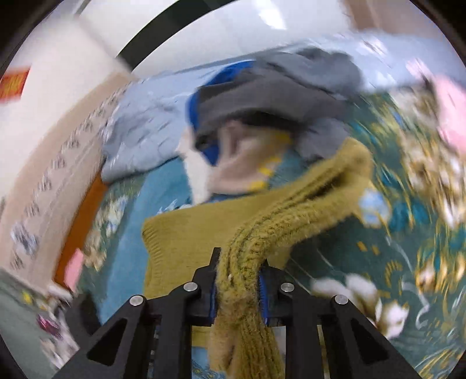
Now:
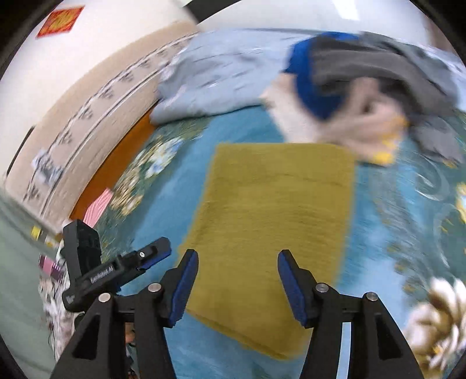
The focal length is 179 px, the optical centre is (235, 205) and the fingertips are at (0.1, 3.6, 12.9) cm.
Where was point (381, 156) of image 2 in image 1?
[256, 185]
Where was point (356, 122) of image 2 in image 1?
[228, 166]
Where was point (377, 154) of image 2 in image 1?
[252, 184]
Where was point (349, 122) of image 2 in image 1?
[224, 167]
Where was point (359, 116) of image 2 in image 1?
[229, 160]
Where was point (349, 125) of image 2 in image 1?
[224, 170]
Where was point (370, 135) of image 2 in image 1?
[243, 170]
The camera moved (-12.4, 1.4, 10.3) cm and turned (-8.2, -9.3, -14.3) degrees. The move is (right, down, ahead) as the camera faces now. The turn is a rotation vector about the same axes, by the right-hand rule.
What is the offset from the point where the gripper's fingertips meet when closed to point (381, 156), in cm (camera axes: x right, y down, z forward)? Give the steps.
Match in image 1: (256, 185)
Lens distortion: too large to triangulate
Depth ~ 20.2 cm
Right of the camera ~ 22.9 cm
Down from the camera ~ -7.6 cm
From the fingertips = (right, down, depth) - fingertips = (22.9, -7.6, 20.2) - (0.1, 3.6, 12.9) = (22.8, -11.2, 7.3) cm
Between the fingers? no
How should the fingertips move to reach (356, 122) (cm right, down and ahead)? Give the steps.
Match in image 1: (228, 166)
Lens distortion: too large to triangulate
Depth ~ 20.2 cm
Right of the camera ~ 18.2 cm
Down from the camera ~ -12.5 cm
From the fingertips = (right, down, depth) - fingertips = (18.2, -12.5, 20.2) - (0.1, 3.6, 12.9) = (18.1, -16.1, 7.3) cm
Between the fingers? no
